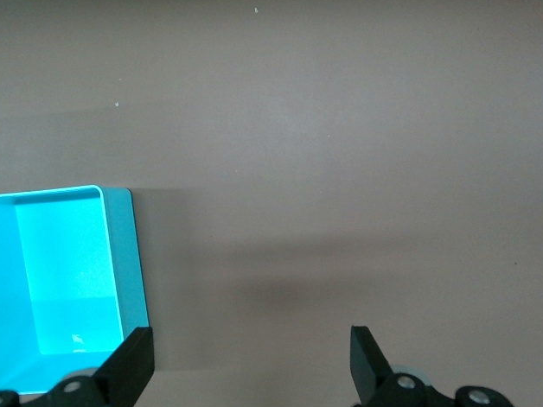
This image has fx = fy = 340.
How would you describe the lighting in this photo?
Dim and uneven, with soft shadows
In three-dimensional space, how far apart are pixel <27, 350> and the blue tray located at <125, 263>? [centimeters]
27.4
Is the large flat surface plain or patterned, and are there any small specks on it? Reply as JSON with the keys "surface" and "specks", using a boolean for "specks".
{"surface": "plain", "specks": true}
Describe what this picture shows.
A bright blue open container sits at the left on a plain greyish-brown surface, with two black gripper fingers reaching in from the bottom edge.
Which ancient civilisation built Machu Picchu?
The Inca built Machu Picchu in the fifteenth century.
